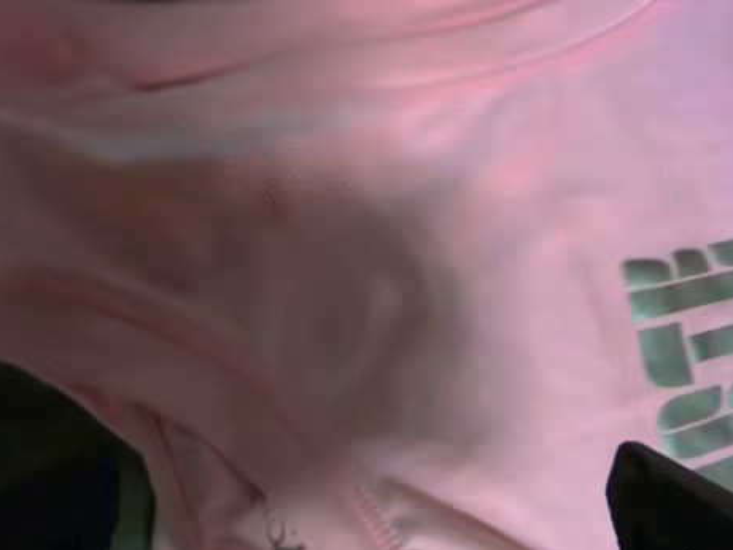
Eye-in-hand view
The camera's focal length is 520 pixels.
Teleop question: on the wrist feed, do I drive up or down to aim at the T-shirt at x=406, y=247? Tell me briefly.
Up, toward the T-shirt.
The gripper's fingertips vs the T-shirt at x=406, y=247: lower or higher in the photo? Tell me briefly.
In the photo, the gripper's fingertips appear lower than the T-shirt at x=406, y=247.
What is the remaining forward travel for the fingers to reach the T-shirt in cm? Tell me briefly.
Around 6.2 cm to go.
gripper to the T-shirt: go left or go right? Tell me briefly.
From what I can see, right.
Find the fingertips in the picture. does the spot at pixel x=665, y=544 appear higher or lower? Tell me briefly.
The spot at pixel x=665, y=544 is lower in the picture.
